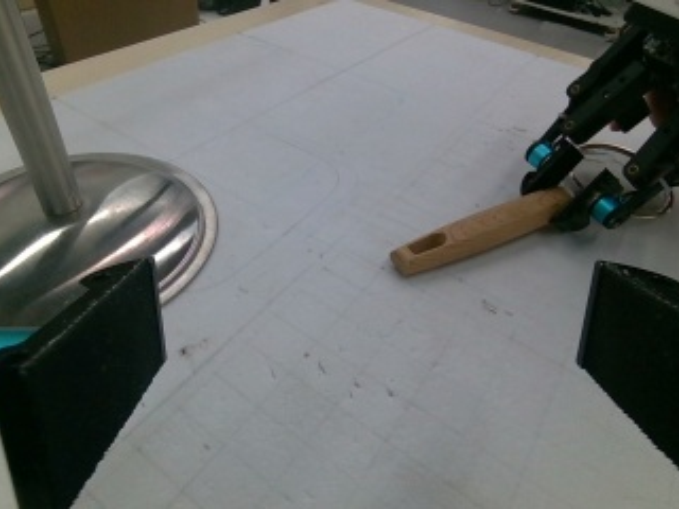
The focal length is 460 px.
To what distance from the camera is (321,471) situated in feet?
0.54

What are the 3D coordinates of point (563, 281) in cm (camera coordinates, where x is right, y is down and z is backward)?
(12.1, 1.4, -25.2)

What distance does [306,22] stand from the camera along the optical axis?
0.51 metres

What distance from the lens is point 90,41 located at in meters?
1.54

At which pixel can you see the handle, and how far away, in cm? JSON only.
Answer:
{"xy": [480, 227], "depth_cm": 25.0}

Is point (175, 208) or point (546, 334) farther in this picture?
point (175, 208)

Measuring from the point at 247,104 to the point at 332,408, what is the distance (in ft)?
0.85

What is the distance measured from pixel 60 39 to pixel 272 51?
4.695ft

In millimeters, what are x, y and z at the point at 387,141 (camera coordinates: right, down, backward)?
(35, -83, -340)

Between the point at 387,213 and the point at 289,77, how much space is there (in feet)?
0.64

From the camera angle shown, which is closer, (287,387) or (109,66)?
(287,387)

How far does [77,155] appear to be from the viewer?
284 millimetres

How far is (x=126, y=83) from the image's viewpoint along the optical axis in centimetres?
36.3

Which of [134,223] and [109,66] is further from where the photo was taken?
[109,66]

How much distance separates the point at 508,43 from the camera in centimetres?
53.2

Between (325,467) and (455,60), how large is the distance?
0.43 meters

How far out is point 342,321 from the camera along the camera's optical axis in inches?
8.48

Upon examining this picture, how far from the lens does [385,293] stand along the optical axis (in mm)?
231
